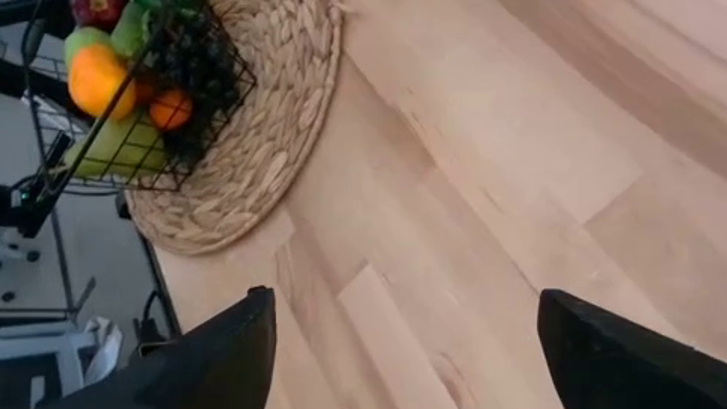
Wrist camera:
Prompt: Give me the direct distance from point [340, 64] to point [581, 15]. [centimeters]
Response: 21.2 cm.

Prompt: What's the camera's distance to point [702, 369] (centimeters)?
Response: 6.7 cm.

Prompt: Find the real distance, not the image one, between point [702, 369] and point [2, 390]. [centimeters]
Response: 159.9 cm.

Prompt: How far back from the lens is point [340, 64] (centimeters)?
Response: 45.8 cm.

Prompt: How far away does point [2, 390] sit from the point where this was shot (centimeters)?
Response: 124.3 cm.

